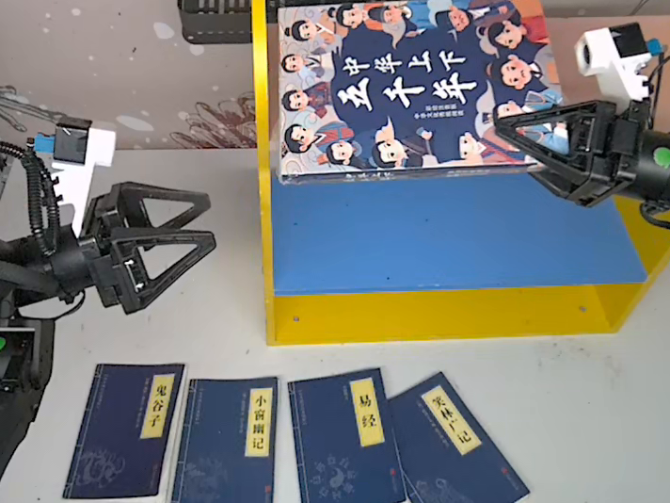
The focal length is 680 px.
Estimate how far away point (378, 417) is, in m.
0.887
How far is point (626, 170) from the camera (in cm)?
50.6
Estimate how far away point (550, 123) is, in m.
0.556
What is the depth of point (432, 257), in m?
0.955
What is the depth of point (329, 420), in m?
0.893
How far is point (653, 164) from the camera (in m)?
0.528
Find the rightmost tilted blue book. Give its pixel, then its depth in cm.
(450, 466), 85.8 cm
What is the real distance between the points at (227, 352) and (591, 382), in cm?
51.0
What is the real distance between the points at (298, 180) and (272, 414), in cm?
44.0
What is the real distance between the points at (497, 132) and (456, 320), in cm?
49.5
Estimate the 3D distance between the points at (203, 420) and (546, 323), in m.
0.505
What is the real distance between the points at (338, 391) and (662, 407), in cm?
42.2
